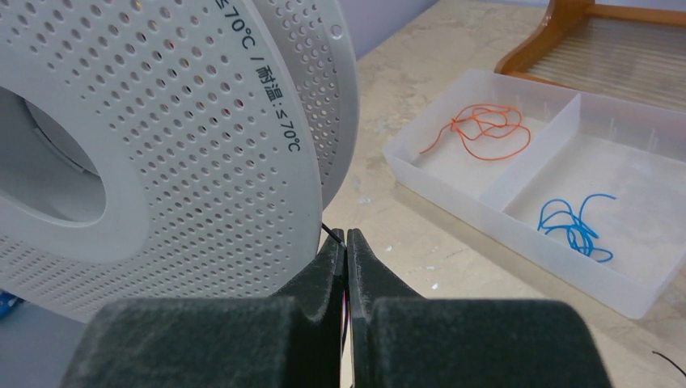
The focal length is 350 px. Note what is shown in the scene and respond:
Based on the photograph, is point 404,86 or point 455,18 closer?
point 404,86

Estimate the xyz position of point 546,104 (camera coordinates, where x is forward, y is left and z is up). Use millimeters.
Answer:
(405, -229, 111)

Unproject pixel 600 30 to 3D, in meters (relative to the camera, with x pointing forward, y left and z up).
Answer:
(0.485, -0.351, 0.237)

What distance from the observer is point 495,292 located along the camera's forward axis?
0.326 m

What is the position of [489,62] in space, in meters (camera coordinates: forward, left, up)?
(0.546, -0.219, 0.215)

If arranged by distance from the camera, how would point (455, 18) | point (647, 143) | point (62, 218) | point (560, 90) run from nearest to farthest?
1. point (62, 218)
2. point (647, 143)
3. point (560, 90)
4. point (455, 18)

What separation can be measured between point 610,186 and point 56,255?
0.427 metres

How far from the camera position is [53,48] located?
0.088 meters

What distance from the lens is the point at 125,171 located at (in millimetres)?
107

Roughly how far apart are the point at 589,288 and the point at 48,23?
0.354 m

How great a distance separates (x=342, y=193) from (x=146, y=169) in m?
0.389

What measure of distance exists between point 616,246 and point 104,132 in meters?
0.374

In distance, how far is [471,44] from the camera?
598 mm

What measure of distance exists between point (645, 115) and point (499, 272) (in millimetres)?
201

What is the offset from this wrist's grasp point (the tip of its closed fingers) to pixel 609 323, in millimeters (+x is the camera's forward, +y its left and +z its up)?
(126, -208, -83)

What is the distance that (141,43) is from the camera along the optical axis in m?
0.084

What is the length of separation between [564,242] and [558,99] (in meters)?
0.168

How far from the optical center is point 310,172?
9.7cm

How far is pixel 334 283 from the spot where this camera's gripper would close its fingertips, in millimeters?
62

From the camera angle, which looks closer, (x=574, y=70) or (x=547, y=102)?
(x=547, y=102)

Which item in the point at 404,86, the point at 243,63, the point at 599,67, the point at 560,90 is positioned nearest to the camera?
the point at 243,63

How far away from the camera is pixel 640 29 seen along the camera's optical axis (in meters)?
0.455

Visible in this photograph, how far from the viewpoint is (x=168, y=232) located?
120 millimetres

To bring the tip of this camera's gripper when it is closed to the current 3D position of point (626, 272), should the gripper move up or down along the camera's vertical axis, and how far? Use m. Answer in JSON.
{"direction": "down", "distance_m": 0.045}

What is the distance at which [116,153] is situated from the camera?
0.104 m

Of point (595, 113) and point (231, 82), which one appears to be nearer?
point (231, 82)

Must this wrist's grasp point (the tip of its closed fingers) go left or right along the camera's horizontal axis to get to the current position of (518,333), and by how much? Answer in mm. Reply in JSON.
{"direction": "right", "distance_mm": 17}
